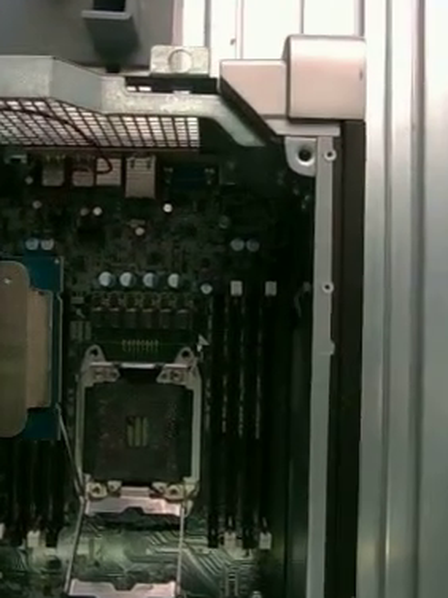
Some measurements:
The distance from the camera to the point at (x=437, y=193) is 41 centimeters.
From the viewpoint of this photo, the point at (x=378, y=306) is 41 centimeters away.
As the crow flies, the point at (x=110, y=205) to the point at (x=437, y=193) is 21 centimeters.
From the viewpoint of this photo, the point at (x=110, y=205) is 38 centimeters away.
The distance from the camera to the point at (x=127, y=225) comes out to 39 centimeters.
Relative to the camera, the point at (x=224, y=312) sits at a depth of 38 centimeters.
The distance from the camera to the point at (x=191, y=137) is 32 centimeters.
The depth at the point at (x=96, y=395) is 38 centimeters.
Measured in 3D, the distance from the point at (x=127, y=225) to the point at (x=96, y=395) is 10 centimeters.
